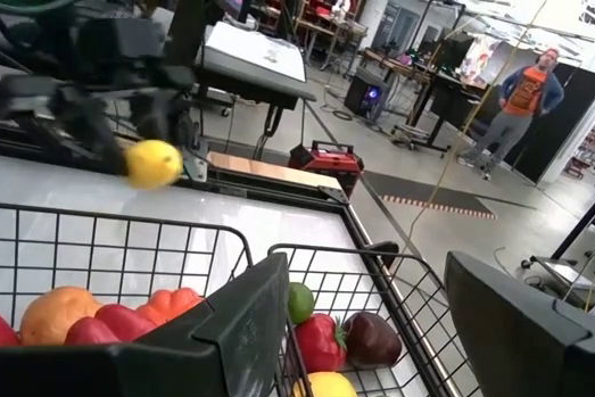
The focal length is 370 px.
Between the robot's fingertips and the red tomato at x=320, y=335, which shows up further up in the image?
the robot's fingertips
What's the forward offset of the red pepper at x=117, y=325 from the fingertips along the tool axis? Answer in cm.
14.6 cm
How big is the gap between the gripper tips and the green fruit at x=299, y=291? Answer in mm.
342 mm
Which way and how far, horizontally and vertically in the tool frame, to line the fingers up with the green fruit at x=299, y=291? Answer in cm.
left 5.3 cm and down 19.2 cm
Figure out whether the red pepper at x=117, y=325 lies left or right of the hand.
left
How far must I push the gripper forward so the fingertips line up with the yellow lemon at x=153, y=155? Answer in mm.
273 mm
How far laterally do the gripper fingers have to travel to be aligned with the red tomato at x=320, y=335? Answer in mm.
left 27 mm
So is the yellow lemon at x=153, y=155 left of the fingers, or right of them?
left
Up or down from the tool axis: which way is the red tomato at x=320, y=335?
down
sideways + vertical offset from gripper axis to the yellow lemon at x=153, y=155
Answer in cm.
left 19.6 cm and down 2.7 cm
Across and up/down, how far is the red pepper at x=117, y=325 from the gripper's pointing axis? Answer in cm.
left 18.5 cm and down 13.7 cm
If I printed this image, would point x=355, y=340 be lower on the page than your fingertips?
yes
